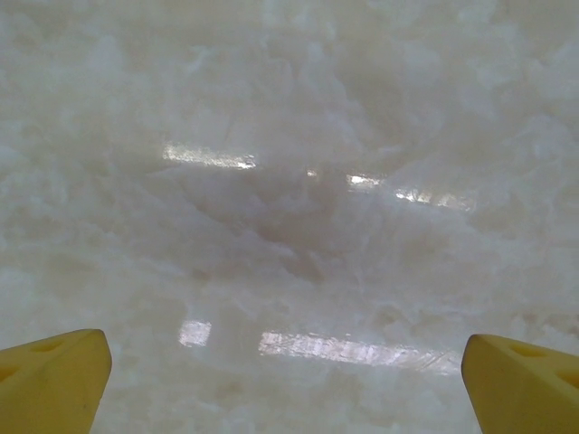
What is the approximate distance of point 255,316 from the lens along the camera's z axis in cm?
22.8

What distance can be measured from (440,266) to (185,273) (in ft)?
0.523

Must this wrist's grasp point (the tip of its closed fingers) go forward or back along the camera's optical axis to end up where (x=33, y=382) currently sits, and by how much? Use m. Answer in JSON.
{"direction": "back", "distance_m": 0.026}

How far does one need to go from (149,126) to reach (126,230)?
0.063m

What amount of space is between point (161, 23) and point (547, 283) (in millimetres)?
280

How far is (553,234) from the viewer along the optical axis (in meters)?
0.219

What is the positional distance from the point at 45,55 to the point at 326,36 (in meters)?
0.152

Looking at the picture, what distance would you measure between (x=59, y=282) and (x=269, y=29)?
0.196 m

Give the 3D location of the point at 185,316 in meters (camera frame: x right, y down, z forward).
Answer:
(-0.062, 0.062, 0.227)

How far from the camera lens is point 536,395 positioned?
0.069 metres

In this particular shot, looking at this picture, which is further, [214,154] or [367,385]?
[367,385]

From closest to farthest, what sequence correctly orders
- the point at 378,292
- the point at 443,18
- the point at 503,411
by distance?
1. the point at 503,411
2. the point at 443,18
3. the point at 378,292

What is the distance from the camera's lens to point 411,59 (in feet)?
0.636

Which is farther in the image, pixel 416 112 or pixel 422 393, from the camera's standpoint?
pixel 422 393

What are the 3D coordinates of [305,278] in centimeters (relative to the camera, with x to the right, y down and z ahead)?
(1.4, 3.7, 22.3)

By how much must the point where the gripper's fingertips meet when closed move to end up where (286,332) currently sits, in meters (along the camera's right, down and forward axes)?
(0.001, 0.039, 0.137)

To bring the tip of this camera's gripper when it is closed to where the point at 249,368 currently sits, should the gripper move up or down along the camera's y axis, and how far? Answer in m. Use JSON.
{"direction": "down", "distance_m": 0.065}

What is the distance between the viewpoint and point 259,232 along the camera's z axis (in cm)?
21.5

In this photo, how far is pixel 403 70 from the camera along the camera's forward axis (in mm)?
195

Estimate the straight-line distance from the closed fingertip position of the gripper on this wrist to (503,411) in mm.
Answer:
52

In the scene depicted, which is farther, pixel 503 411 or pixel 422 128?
pixel 422 128

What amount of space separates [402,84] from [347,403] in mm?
209

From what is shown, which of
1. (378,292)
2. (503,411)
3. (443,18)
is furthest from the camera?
(378,292)

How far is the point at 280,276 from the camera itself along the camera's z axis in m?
0.222

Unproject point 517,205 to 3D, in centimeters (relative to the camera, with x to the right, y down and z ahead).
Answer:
(14.3, -0.9, 21.5)

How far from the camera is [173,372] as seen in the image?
0.236 metres

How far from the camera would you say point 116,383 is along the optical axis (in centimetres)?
23.7
